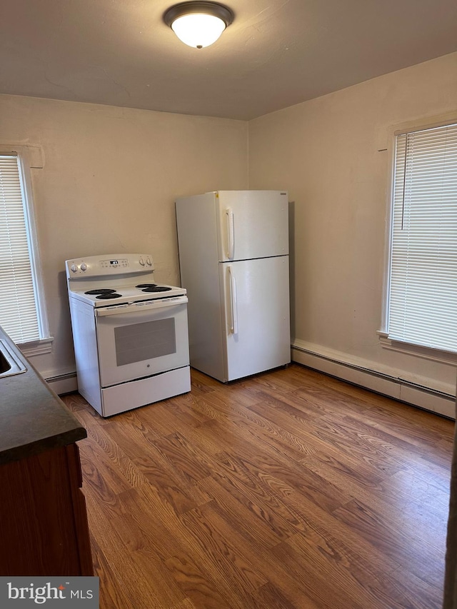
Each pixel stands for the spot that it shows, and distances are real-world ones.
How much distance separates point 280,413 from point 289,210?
1.78 metres

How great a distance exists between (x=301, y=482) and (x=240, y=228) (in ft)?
6.13

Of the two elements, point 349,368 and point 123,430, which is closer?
point 123,430

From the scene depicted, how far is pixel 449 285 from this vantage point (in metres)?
2.59

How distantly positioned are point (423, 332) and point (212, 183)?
226 centimetres

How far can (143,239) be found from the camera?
3564 mm

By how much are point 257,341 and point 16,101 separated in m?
2.47

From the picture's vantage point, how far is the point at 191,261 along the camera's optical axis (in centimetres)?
355

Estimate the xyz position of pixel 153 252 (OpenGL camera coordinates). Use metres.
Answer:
(-0.65, 0.45, -3.63)

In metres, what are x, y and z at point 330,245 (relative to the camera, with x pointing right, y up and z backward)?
(0.81, 0.47, -3.34)

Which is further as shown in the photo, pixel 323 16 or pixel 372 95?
pixel 372 95

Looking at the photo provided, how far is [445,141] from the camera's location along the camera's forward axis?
2488mm

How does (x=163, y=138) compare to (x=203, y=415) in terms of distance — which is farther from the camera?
(x=163, y=138)

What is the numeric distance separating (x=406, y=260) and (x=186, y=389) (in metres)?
1.85

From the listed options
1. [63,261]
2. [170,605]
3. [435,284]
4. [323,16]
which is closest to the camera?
[170,605]

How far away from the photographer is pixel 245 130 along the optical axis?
4000 mm

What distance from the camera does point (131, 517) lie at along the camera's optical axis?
1.93 meters

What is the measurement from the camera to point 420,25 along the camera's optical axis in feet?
6.64

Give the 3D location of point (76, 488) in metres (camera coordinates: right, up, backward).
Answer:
(-0.37, -0.45, -1.02)

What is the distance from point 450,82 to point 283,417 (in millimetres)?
2276

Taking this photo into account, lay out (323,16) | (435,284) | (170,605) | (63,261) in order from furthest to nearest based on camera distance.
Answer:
(63,261)
(435,284)
(323,16)
(170,605)

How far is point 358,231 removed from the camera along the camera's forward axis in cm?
310

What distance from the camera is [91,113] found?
10.4 feet
